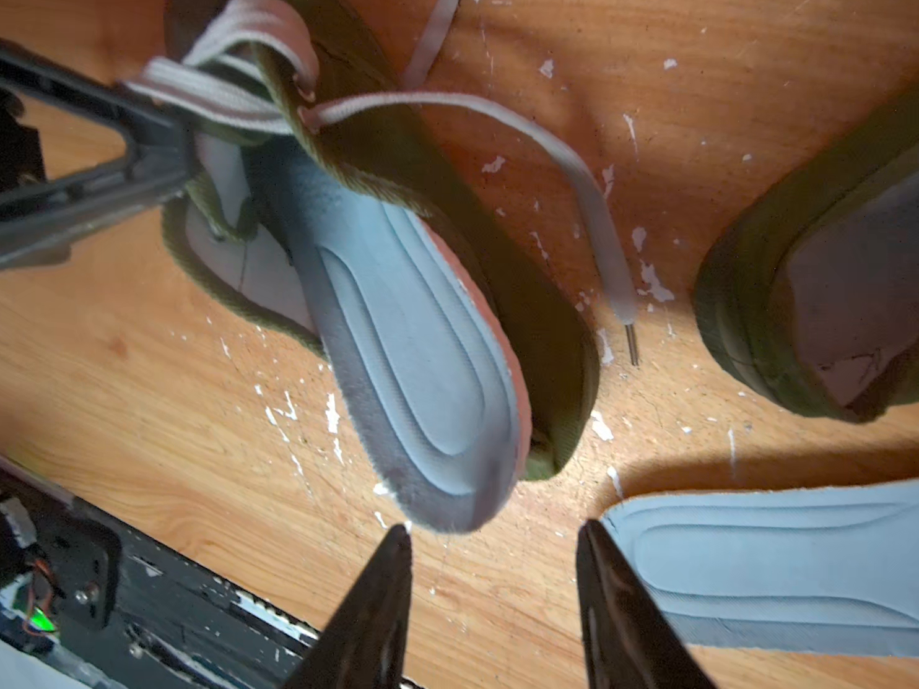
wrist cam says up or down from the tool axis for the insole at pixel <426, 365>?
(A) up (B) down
A
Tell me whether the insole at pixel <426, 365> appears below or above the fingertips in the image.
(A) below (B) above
B
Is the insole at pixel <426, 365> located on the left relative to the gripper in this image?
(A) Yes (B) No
A
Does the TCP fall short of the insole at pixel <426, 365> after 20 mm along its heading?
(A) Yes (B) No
A
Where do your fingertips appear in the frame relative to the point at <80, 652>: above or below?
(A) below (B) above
B
